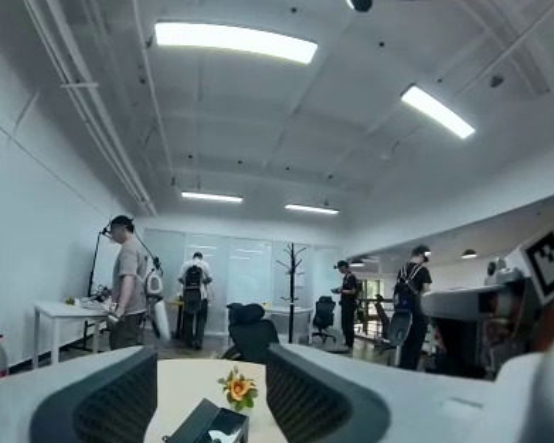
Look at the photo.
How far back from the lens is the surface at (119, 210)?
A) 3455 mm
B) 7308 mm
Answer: A
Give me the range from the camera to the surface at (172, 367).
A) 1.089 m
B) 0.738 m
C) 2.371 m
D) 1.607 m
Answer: B
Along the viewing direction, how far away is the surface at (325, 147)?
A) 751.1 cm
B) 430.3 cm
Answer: B
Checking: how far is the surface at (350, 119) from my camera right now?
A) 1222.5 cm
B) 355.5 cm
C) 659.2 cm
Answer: B
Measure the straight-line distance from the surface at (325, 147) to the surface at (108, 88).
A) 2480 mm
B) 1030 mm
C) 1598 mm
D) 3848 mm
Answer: D
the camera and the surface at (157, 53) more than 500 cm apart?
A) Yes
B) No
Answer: B
